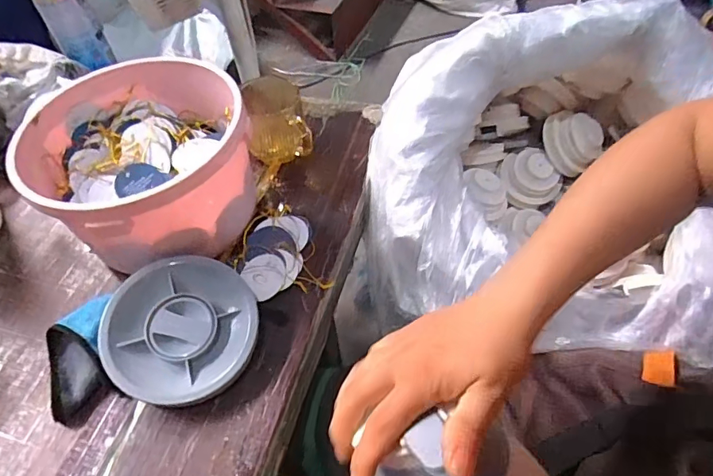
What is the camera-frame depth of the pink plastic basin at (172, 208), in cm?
51.1
